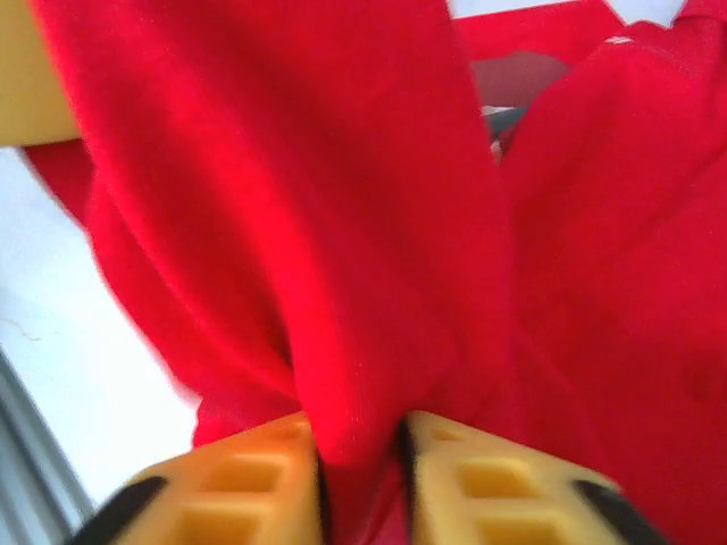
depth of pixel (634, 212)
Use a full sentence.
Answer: As far as I can tell, pixel (634, 212) is 20 cm from the camera.
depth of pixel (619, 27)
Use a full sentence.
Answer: As far as I can tell, pixel (619, 27) is 25 cm from the camera.
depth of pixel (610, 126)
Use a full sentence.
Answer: As far as I can tell, pixel (610, 126) is 22 cm from the camera.
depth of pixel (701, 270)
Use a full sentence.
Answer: As far as I can tell, pixel (701, 270) is 18 cm from the camera.
